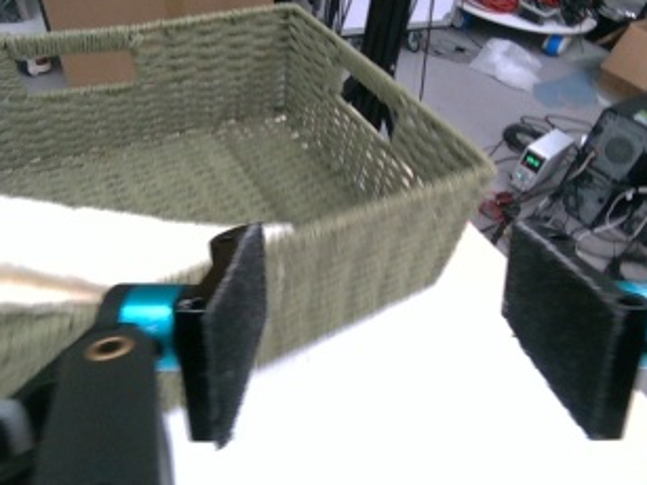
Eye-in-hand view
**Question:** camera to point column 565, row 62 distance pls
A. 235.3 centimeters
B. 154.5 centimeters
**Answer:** A

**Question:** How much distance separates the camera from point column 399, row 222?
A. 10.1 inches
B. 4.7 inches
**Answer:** A

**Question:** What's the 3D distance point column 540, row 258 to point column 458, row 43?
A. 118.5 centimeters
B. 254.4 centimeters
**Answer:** B

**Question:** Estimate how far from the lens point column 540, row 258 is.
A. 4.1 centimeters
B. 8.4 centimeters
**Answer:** B

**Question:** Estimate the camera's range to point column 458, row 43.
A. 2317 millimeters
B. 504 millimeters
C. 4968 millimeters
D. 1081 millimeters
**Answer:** A

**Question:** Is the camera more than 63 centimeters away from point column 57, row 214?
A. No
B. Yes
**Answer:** A

